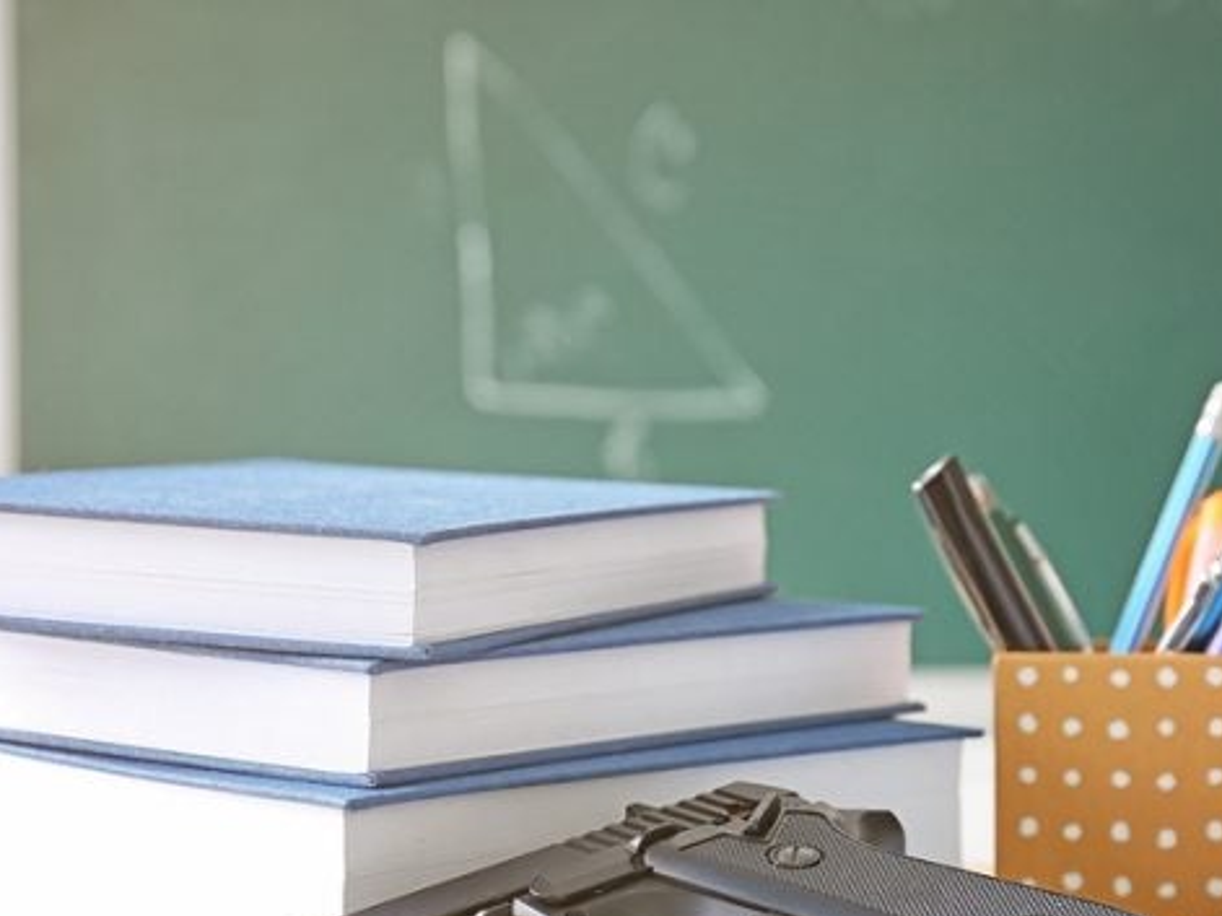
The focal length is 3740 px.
[INFO] the teal pen near (1176, 515) camera range: 0.985 m
